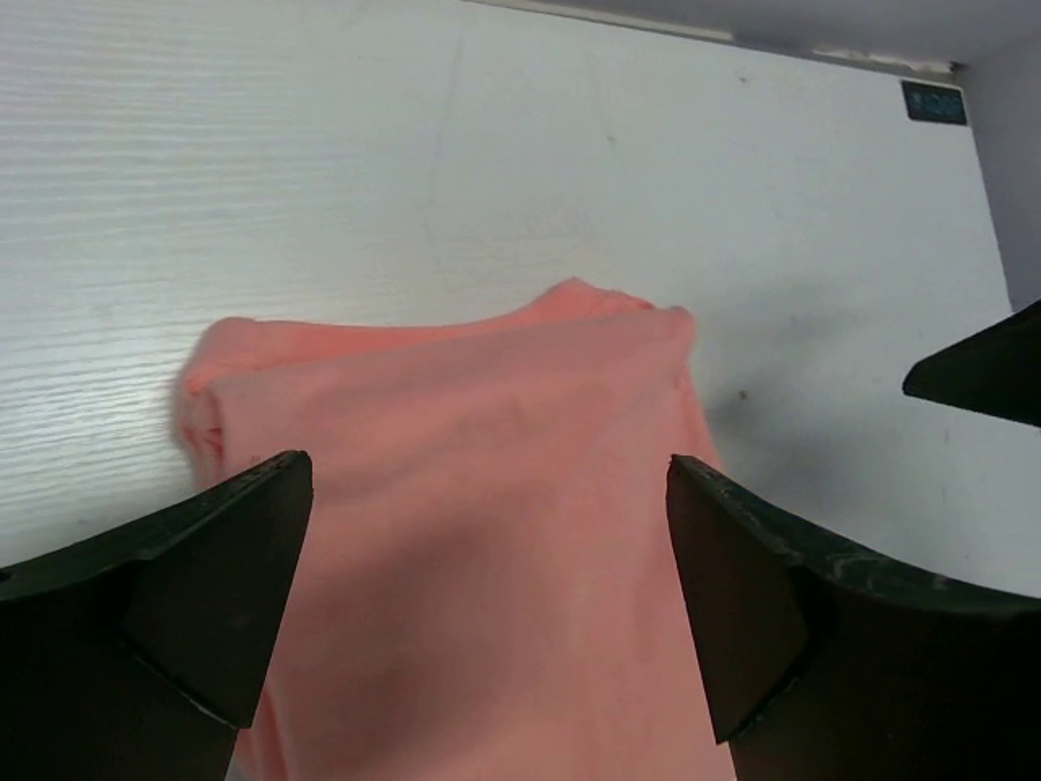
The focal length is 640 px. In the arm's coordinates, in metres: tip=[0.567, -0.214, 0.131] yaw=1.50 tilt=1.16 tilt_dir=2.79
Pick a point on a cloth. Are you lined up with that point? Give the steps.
Cloth: at (485, 622)
Spot straight below the gripper: (367, 484)
Gap right in the picture ≈ 0.048 m
Gap up in the picture ≈ -0.049 m
Picture right, in the arm's axes = (cos(yaw), sin(yaw)) = (cos(1.50), sin(1.50)) = (0.071, 0.997)
Picture up, in the arm's axes = (-sin(yaw), cos(yaw)) = (-0.997, 0.071)
Move = gap right × picture right + gap up × picture up = 0.048 × (0.071, 0.997) + (-0.049) × (-0.997, 0.071) = (0.052, 0.044) m
Goal = tip + move = (0.567, -0.214) + (0.052, 0.044) = (0.619, -0.170) m
Distance to move = √(0.052² + 0.044²) = 0.068 m
Lined up (within 0.02 m)? 0.068 ≥ 0.02, so no
